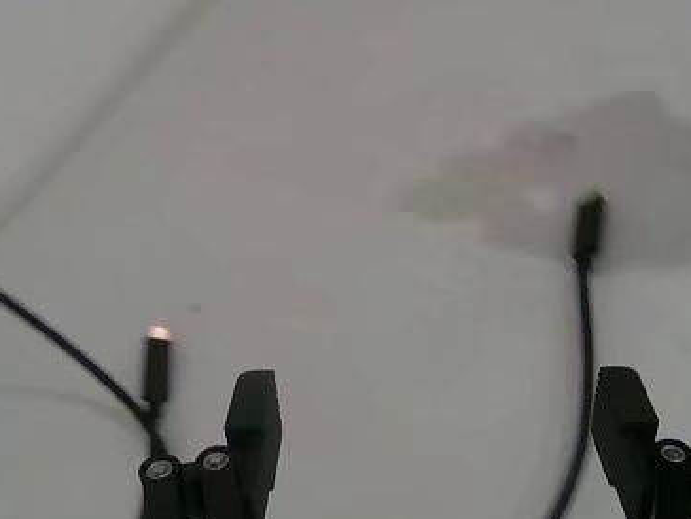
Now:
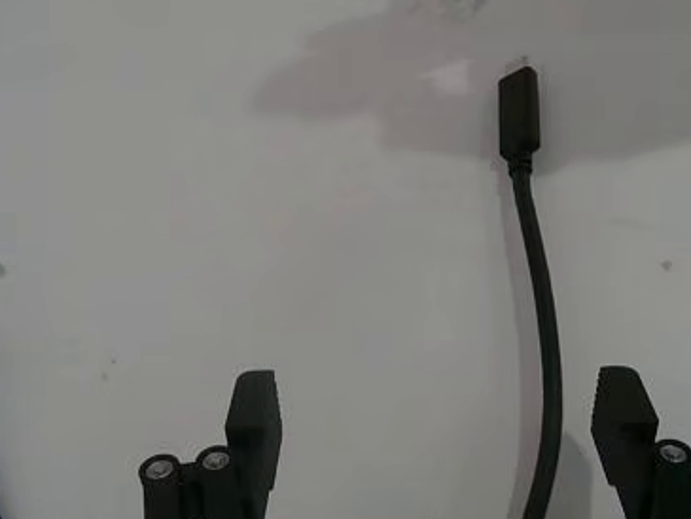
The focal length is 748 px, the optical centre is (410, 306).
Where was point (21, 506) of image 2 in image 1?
hidden
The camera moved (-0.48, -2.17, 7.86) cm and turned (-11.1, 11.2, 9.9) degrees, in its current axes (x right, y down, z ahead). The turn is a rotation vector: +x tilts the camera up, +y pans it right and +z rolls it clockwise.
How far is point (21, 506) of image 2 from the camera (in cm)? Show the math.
In image 1: hidden, so can't triangulate
Estimated depth ≈ 22.5 cm
